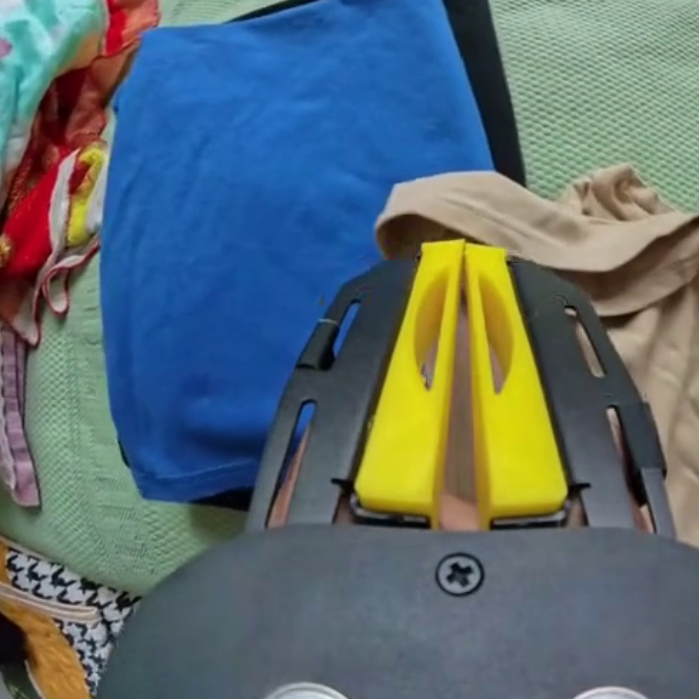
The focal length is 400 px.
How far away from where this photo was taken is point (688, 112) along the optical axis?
0.702ft

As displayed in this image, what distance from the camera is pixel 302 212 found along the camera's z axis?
226 mm

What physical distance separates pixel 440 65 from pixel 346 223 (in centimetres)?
12.6

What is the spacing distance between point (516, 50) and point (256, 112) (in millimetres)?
225

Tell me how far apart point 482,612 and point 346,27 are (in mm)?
326

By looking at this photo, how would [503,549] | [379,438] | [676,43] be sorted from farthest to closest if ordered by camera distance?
[676,43] → [379,438] → [503,549]

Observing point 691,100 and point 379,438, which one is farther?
point 691,100

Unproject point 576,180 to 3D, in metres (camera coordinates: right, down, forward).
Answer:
(0.162, -0.121, 0.239)

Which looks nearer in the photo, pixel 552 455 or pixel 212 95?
pixel 552 455

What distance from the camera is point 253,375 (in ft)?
0.738

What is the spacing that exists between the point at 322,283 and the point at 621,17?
0.373m

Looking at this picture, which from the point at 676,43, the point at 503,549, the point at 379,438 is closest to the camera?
the point at 503,549

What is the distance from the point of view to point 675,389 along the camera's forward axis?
8.64 inches

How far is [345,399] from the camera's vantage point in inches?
3.28

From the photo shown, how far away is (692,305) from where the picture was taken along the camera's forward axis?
0.704ft

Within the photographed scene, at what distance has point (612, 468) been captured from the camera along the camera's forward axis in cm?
6.1

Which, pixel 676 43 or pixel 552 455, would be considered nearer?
pixel 552 455

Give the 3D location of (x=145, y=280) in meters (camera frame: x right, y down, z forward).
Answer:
(-0.118, -0.033, 0.218)

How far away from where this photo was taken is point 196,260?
0.221m

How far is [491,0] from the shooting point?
0.852ft

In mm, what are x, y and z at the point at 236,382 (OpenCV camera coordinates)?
(-63, 19, 224)

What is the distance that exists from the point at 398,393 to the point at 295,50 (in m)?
0.280
